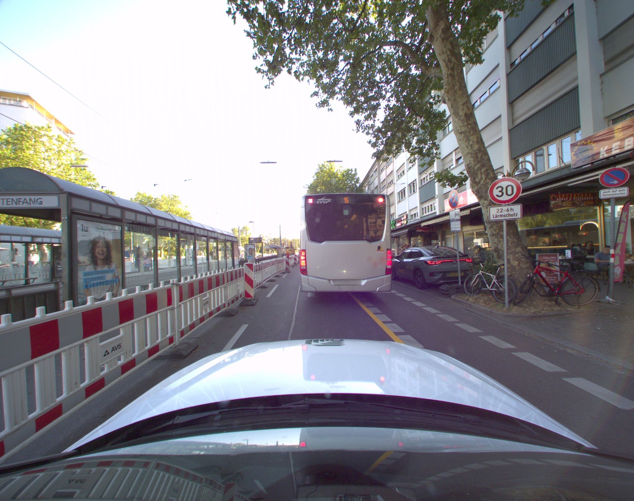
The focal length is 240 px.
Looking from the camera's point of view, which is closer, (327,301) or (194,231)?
(327,301)

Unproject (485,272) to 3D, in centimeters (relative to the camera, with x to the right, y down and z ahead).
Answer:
(449, 62, 649)

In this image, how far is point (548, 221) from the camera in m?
15.8

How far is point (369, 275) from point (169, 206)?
70765 mm

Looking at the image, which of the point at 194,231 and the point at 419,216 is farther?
the point at 419,216

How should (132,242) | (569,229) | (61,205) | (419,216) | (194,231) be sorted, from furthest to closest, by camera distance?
(419,216) > (569,229) > (194,231) > (61,205) > (132,242)

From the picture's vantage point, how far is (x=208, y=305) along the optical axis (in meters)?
4.76

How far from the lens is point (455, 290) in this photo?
292 inches

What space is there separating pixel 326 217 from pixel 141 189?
4188 millimetres

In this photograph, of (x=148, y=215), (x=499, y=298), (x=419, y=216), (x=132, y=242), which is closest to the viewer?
(x=132, y=242)

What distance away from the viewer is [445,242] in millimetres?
19274

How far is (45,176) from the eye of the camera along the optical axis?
15.0 feet

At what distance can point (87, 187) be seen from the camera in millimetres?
5416

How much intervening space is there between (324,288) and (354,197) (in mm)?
2581

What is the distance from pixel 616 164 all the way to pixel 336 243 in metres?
7.75

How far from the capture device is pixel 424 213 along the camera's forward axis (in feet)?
72.8

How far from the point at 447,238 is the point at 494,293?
46.6 feet

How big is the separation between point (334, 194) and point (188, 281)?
412 centimetres

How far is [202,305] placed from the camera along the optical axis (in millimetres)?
4557

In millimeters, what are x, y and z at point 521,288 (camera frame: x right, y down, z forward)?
(4713, 925, 5593)

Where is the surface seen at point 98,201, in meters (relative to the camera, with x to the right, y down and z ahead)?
(-4.84, -1.01, 5.15)

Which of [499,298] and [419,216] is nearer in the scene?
[499,298]

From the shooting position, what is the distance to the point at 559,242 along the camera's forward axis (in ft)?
47.0
